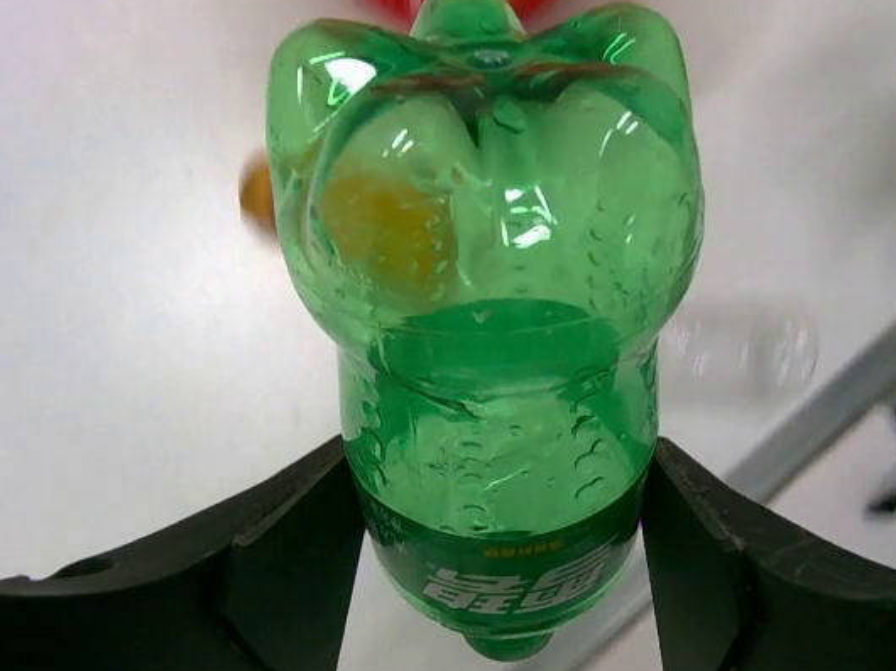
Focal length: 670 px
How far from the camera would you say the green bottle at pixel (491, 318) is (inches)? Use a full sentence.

Seen from the camera, the green bottle at pixel (491, 318) lies at a depth of 3.6 inches.

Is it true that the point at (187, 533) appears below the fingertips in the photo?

Yes.

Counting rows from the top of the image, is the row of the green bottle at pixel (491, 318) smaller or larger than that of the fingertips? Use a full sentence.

The row number is smaller for the green bottle at pixel (491, 318).

